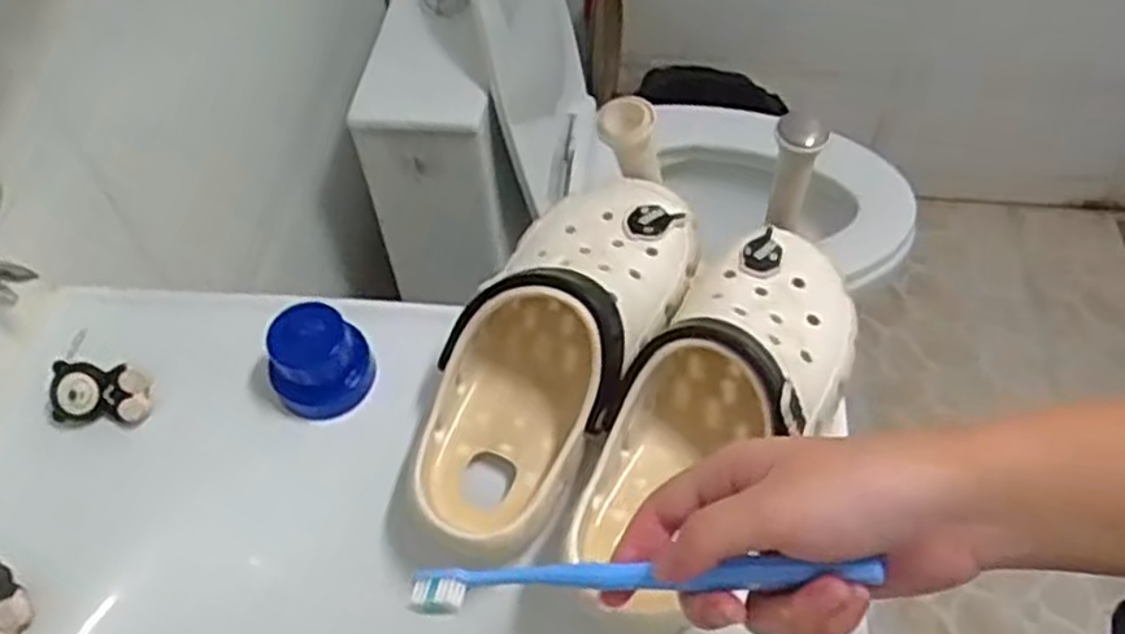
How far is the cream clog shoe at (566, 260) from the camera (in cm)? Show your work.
Opposite edges: (659, 164), (424, 516)
Real span across the line of sight ≈ 24.3 cm
Span in pixels = √((659 - 424)² + (516 - 164)²) = 423 px
Focal length ≈ 900 px
Distance = focal length × real span / span in pixels = 900 × 24.3 / 423 = 51.7 cm
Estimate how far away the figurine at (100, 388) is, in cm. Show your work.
Opposite edges: (48, 391), (152, 396)
Real span across the line of sight ≈ 6.2 cm
Span in pixels = √((152 - 48)² + (396 - 391)²) = 104 px
Distance = focal length × real span / span in pixels = 900 × 6.2 / 104 = 53.7 cm
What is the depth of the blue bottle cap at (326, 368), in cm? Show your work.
Opposite edges: (318, 301), (318, 421)
Real span across the line of sight ≈ 7.1 cm
Span in pixels = 421 - 301 = 120 px
Distance = focal length × real span / span in pixels = 900 × 7.1 / 120 = 53.2 cm
